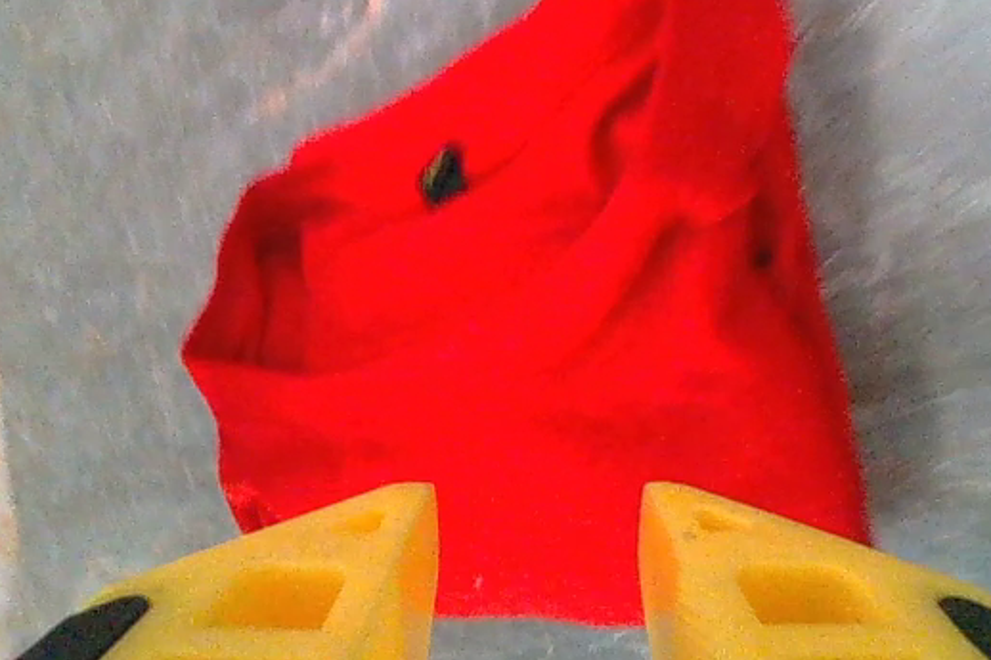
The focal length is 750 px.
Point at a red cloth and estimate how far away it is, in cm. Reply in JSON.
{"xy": [592, 328], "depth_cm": 16.2}
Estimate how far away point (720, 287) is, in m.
0.149
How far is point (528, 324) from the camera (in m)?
0.170
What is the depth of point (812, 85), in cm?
18.7
